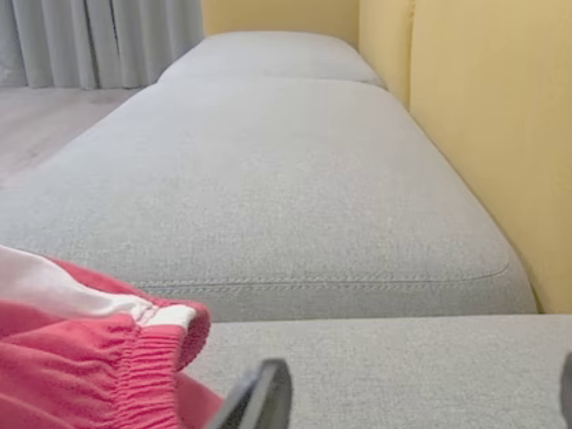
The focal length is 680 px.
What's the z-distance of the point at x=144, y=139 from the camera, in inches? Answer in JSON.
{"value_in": 37.1}
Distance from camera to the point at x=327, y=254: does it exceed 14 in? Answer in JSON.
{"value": true}
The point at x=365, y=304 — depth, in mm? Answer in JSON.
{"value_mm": 592}
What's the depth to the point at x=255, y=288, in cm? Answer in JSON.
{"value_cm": 59.6}
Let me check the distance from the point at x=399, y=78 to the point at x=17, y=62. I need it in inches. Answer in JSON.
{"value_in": 102.6}
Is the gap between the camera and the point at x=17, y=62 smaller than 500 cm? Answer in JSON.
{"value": true}
